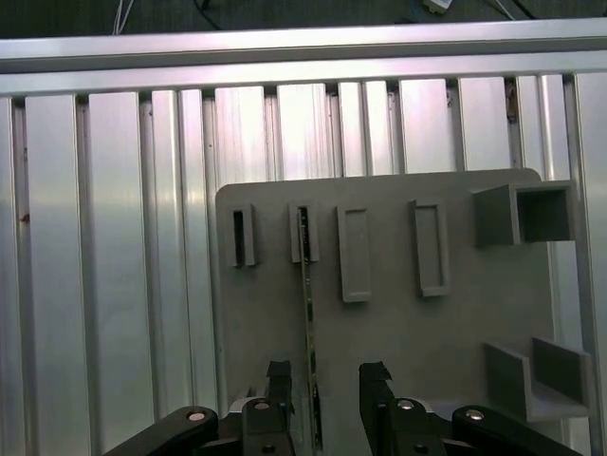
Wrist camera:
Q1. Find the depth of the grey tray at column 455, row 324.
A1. Somewhere near 23.2 centimeters.

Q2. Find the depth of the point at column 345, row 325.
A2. Somewhere near 23.0 centimeters.

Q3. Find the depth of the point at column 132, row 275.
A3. Somewhere near 23.4 centimeters.

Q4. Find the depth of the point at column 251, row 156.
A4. Somewhere near 24.0 centimeters.

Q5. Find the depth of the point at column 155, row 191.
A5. Somewhere near 23.8 centimeters.

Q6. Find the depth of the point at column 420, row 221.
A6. Somewhere near 22.6 centimeters.

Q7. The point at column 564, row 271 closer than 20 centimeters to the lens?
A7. No

